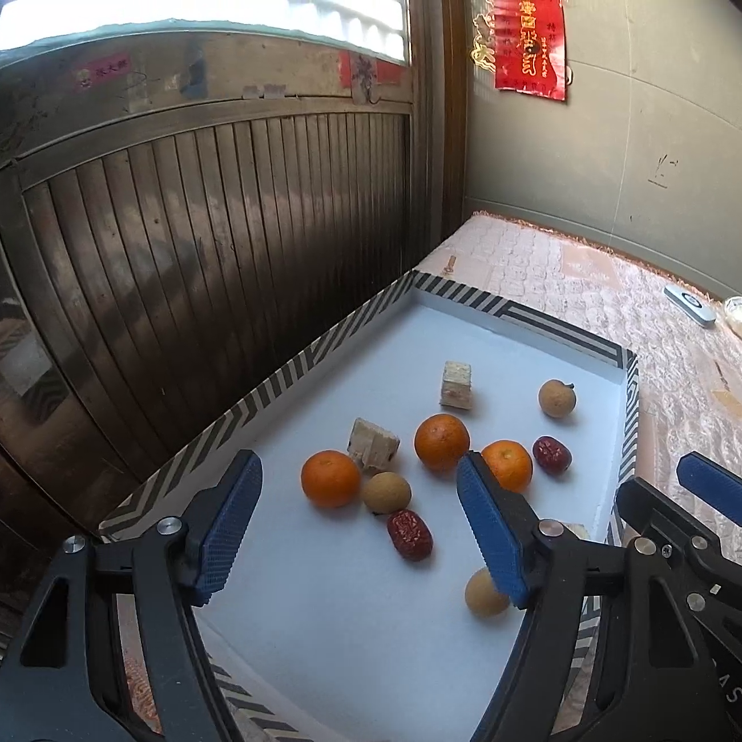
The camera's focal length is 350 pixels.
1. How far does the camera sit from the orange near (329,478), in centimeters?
It's about 17.4 cm away.
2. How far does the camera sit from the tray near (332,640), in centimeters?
It's about 13.1 cm away.
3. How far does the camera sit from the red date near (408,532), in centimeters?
It's about 15.9 cm away.
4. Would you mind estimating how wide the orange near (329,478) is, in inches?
1.2 in or so.
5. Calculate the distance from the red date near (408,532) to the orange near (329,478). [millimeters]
That's roughly 49 mm.
